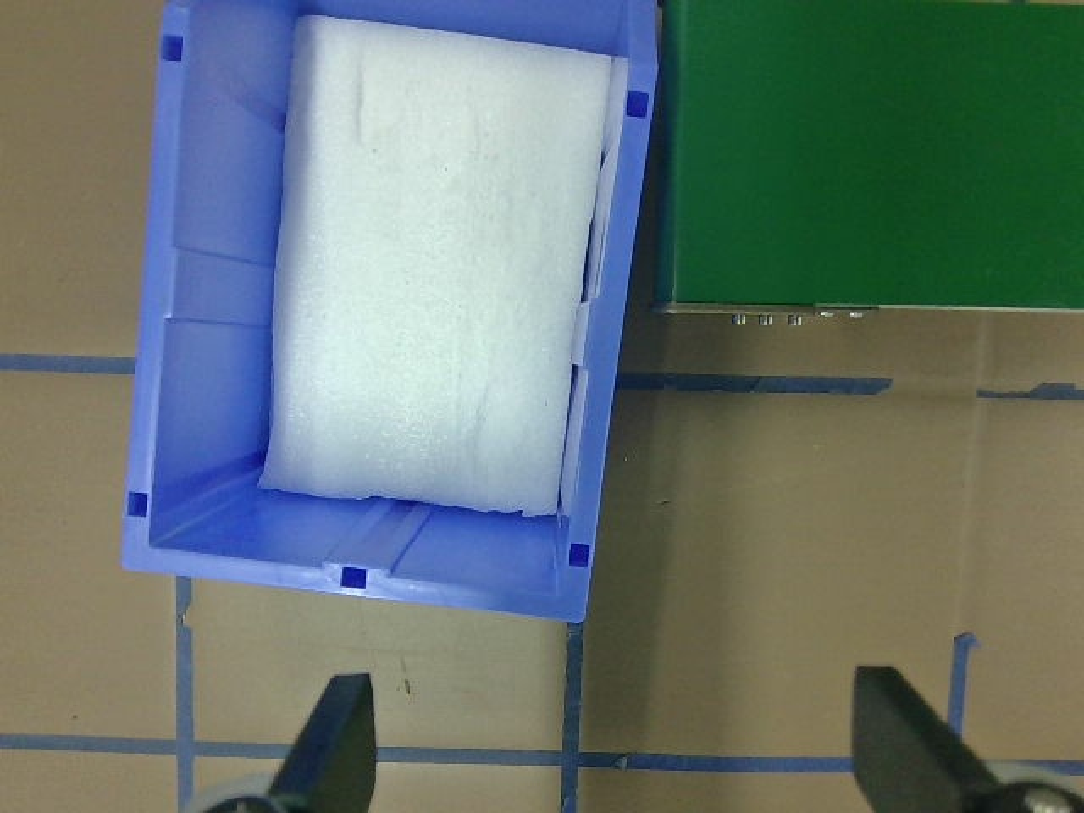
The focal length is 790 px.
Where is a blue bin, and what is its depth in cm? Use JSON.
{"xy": [200, 520], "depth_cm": 37.6}
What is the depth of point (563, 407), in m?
0.44
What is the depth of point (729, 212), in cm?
38.9
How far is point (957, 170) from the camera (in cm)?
38.9
